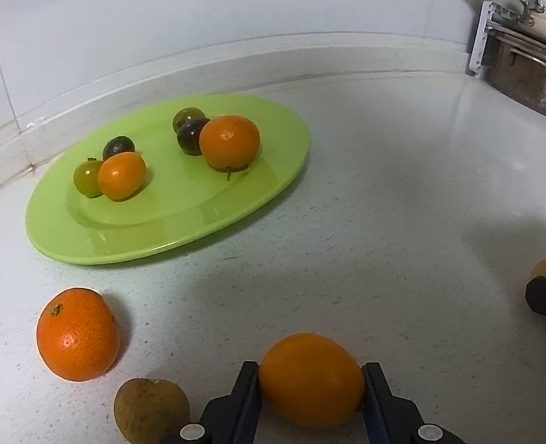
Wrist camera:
[request] If you measured from the camera, how much farther would pixel (x=312, y=209) be than pixel (x=424, y=316) (centimeters)?
[reply] 6.1
[request] Is it pixel (x=226, y=173) or pixel (x=155, y=435) that's closer to the camera?
[reply] pixel (x=155, y=435)
[request] Looking at this photo, what's the depth of pixel (x=267, y=407) (centimeters)?
[reply] 11.0
[request] Depth estimate for pixel (x=339, y=29), please. Report lengths in centimeters.
[reply] 39.6
[request] What's the range from the camera to pixel (x=398, y=334) (centimeters)?
[reply] 13.1
